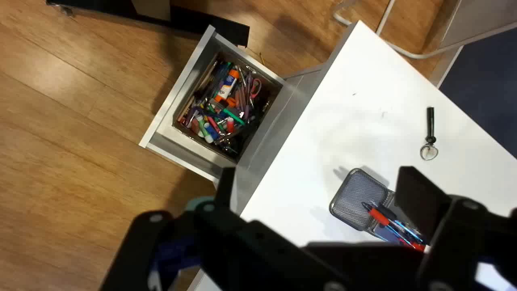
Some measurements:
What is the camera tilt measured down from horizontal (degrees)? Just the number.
74
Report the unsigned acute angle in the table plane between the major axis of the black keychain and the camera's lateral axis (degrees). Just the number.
89
